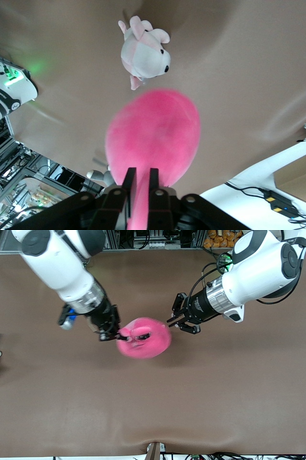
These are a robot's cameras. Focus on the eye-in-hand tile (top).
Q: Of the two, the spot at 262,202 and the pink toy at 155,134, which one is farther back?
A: spot at 262,202
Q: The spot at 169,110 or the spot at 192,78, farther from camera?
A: spot at 192,78
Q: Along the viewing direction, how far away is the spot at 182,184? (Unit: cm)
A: 99.3
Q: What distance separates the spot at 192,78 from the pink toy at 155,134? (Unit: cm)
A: 40.9
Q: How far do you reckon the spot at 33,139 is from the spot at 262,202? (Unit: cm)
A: 141.7
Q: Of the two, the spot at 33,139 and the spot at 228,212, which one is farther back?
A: spot at 33,139
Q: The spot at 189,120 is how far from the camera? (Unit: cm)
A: 19.5
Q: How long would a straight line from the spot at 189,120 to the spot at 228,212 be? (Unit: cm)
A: 106.8
